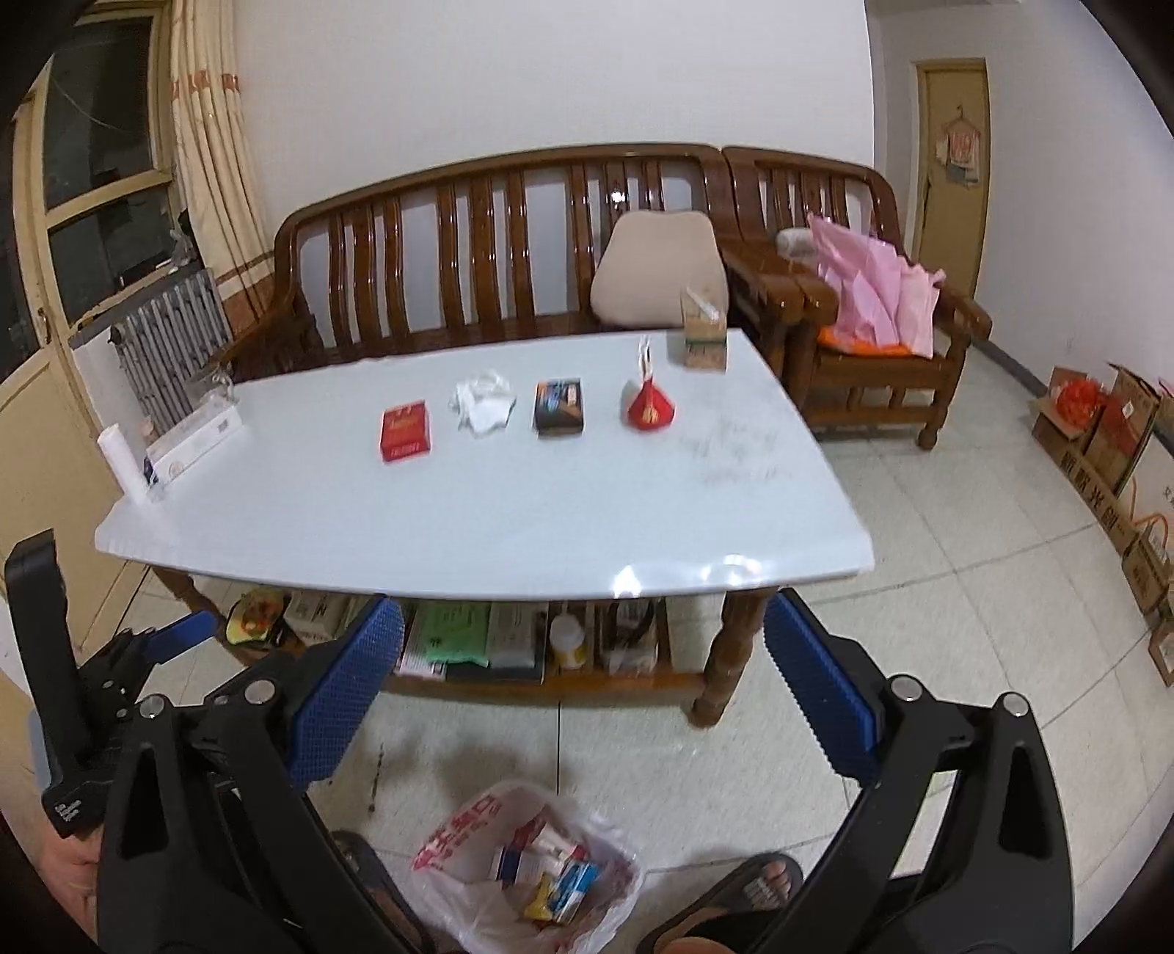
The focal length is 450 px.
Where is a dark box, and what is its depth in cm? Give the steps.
Position in the image: (560, 408)
Edges: (534, 409), (582, 406)
Apparent span = √((582 - 534)² + (409 - 406)²) = 48 px
Physical span ≈ 5.3 cm
Depth = focal length × physical span / apparent span = 450 × 5.3 / 48 = 49.7 cm
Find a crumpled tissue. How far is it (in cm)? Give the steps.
Position in the image: (483, 404)
Edges: (456, 415), (513, 394)
Apparent span = √((513 - 456)² + (415 - 394)²) = 61 px
Physical span ≈ 7.2 cm
Depth = focal length × physical span / apparent span = 450 × 7.2 / 61 = 53.1 cm
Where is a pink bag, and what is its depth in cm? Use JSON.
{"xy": [881, 287], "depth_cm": 95.7}
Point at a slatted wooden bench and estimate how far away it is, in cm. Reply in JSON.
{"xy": [478, 250], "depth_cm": 136.4}
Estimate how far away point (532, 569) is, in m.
0.351
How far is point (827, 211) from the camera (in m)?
1.294
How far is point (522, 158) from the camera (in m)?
1.234
